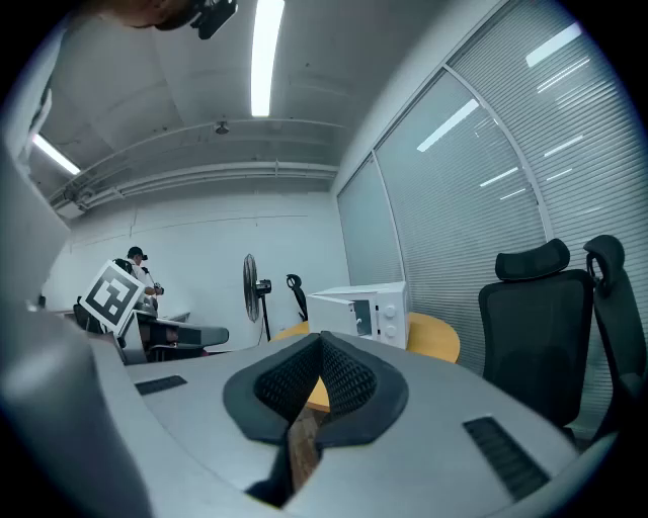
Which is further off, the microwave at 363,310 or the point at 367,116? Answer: Farther: the point at 367,116
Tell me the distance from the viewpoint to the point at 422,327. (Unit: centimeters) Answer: Maybe 67.3 centimeters.
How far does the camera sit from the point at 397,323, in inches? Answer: Its depth is about 19.5 inches.
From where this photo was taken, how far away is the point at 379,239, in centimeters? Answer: Depth: 157.6 centimeters.
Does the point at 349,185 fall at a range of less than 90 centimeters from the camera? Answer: No.
